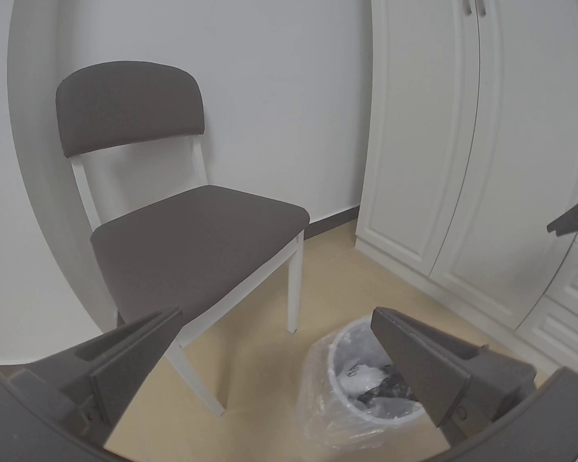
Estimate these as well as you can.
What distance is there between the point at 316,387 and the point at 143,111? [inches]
27.4 in
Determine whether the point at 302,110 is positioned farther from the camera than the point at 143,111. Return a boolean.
True
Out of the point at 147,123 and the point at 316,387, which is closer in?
The point at 316,387
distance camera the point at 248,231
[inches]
14.6 in
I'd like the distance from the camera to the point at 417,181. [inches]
26.9 in
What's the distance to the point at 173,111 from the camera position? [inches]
17.4 in
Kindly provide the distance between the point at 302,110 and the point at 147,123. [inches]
24.0 in
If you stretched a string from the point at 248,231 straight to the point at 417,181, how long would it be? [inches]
25.6 in
